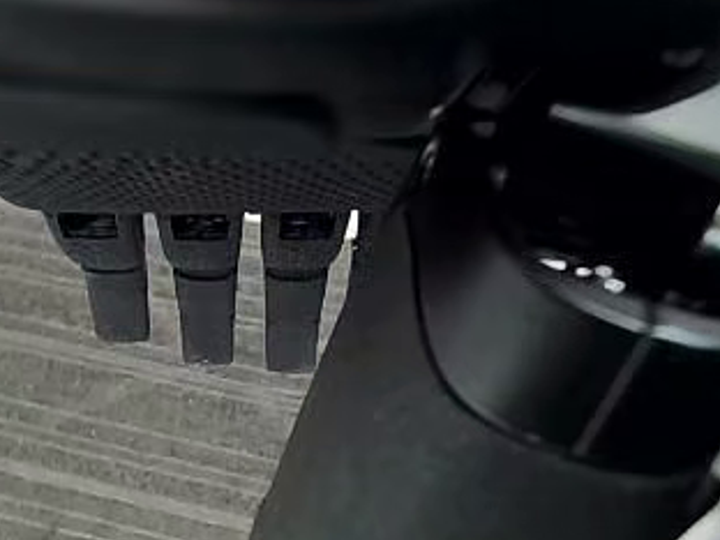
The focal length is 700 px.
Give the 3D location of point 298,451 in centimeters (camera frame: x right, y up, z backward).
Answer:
(-0.7, -2.0, -7.5)

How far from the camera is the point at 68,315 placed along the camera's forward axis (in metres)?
0.587

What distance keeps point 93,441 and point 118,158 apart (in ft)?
1.807

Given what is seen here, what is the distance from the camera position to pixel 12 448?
1.818ft

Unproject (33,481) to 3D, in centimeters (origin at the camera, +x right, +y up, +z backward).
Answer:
(-27.8, -17.9, -54.8)

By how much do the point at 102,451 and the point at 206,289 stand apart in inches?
18.86

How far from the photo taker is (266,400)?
0.574m

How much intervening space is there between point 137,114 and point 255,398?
20.89 inches

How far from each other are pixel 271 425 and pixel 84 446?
6.40 inches

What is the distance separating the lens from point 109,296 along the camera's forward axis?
0.144 metres

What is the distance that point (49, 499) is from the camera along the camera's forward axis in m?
0.545

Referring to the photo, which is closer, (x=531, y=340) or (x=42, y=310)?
(x=531, y=340)

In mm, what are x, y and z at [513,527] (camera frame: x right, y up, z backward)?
(14, -23, -63)

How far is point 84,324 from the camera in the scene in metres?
0.584

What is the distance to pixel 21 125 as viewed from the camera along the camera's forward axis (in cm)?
6.3

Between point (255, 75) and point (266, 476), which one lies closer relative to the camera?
point (255, 75)

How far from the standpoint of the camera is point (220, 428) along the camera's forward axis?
1.858 feet

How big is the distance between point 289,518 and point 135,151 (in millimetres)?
42

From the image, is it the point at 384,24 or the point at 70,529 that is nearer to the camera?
the point at 384,24

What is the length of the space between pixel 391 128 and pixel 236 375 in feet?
1.754

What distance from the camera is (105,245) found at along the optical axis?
125 mm
